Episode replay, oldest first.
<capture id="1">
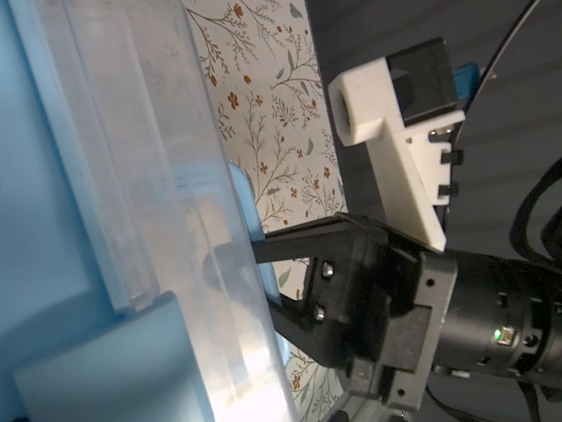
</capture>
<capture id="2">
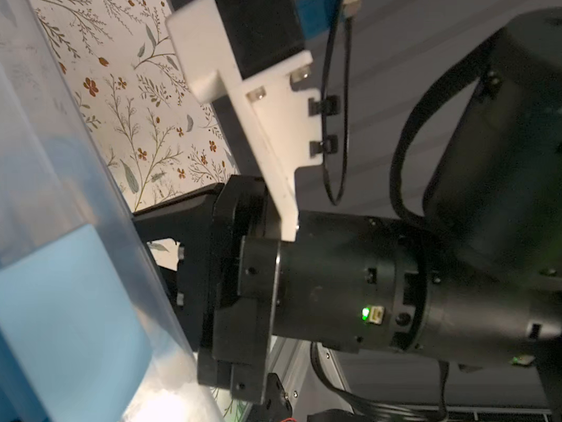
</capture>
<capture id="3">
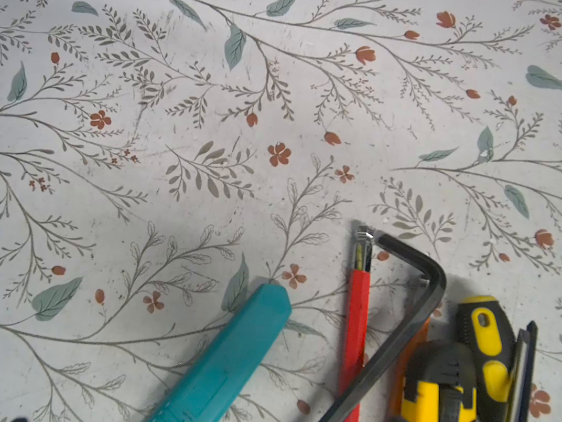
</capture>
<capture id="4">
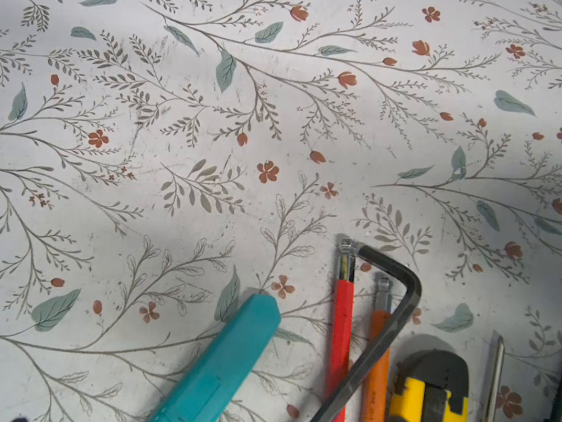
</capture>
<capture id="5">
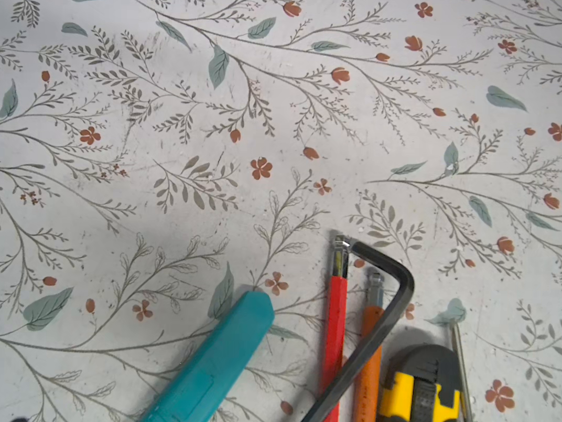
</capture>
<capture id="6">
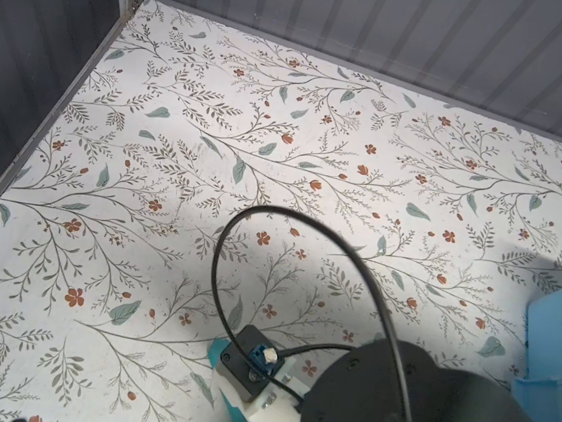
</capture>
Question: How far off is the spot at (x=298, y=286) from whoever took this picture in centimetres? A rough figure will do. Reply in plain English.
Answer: In camera coordinates, the spot at (x=298, y=286) has a depth of 39 cm.

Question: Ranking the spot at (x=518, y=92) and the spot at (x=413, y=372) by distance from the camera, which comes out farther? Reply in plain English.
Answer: Of the pair the spot at (x=518, y=92) and the spot at (x=413, y=372), the one farther out is the spot at (x=518, y=92).

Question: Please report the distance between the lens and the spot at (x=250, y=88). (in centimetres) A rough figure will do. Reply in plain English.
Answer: The spot at (x=250, y=88) is at a depth of 52 cm.

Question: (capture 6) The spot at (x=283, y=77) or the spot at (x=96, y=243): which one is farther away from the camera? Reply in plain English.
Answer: Of the spot at (x=283, y=77) and the spot at (x=96, y=243), the camera is farther from the spot at (x=283, y=77).

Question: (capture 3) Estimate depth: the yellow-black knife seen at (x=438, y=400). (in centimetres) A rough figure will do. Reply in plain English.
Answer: The depth of the yellow-black knife seen at (x=438, y=400) is 19 cm.

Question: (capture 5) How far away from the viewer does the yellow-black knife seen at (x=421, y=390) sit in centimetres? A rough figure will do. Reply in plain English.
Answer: The yellow-black knife seen at (x=421, y=390) is at a depth of 21 cm.

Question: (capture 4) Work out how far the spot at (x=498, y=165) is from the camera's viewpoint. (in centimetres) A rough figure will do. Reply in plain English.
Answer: The z-distance from the camera to the spot at (x=498, y=165) is 31 cm.

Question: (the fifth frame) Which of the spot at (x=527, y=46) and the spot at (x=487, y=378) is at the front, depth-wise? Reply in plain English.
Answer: Out of the spot at (x=527, y=46) and the spot at (x=487, y=378), closest to the camera is the spot at (x=487, y=378).

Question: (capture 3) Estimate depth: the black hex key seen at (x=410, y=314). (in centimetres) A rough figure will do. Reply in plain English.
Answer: Seen from the camera, the black hex key seen at (x=410, y=314) lies at a depth of 21 cm.

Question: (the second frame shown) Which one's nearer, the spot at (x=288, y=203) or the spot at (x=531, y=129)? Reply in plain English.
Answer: Looking at the spot at (x=288, y=203) and the spot at (x=531, y=129), what sits nearer the lens is the spot at (x=531, y=129).

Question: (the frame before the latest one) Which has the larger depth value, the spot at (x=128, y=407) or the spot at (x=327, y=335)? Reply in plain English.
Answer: From the camera's viewpoint, the farther of the spot at (x=128, y=407) and the spot at (x=327, y=335) is the spot at (x=327, y=335).

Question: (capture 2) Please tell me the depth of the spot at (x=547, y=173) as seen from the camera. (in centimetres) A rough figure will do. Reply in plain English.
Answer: The spot at (x=547, y=173) is at a depth of 11 cm.

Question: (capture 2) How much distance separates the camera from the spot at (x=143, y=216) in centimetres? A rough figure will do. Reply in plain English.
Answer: The photo places the spot at (x=143, y=216) at a depth of 15 cm.

